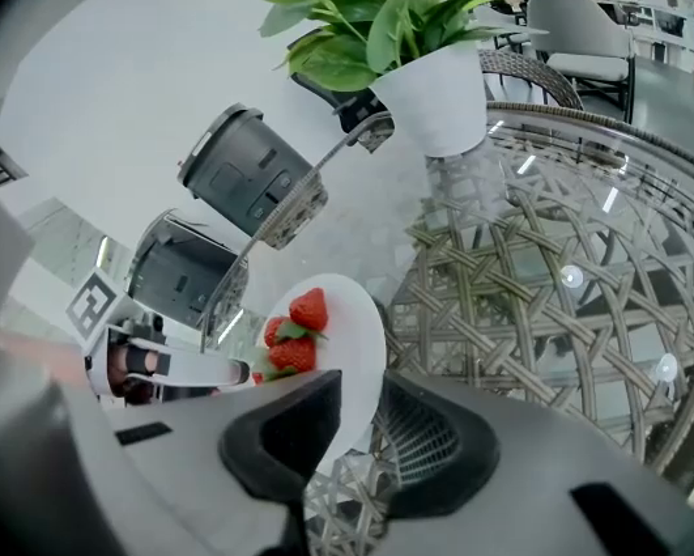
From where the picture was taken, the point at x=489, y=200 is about 130 mm away.
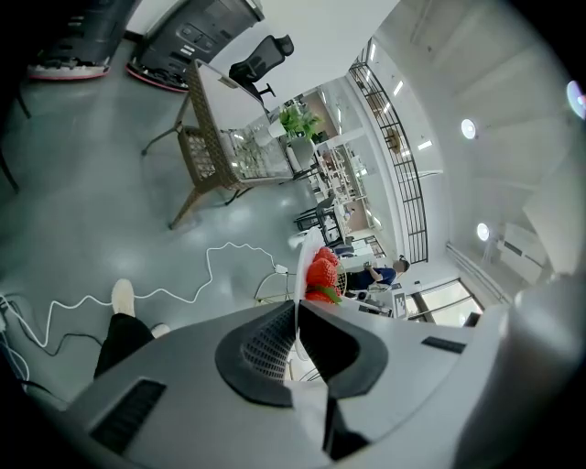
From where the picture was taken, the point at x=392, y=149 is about 3748 mm away.
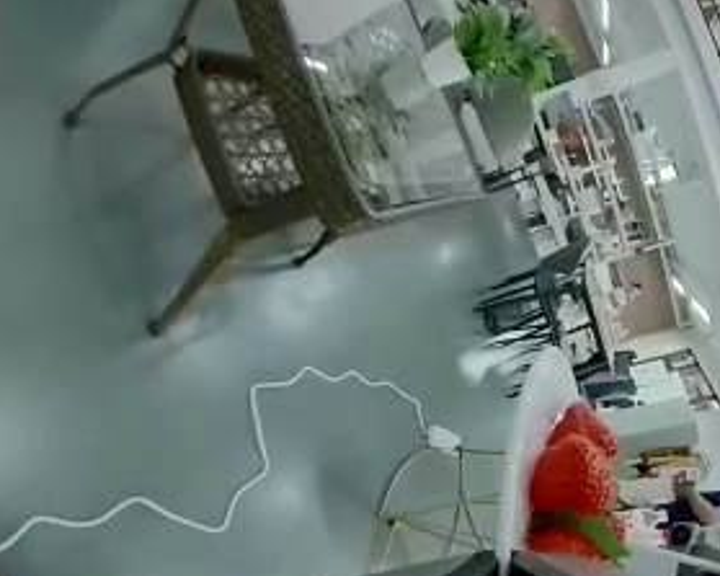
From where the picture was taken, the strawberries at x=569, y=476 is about 106 mm away.
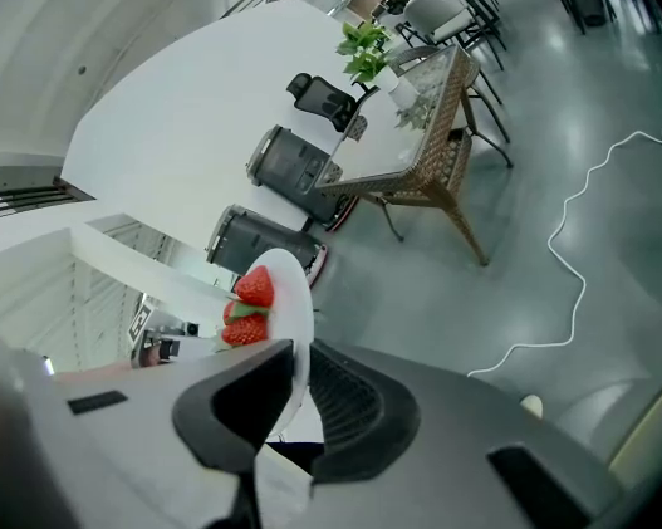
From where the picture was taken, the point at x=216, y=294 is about 1527 mm away.
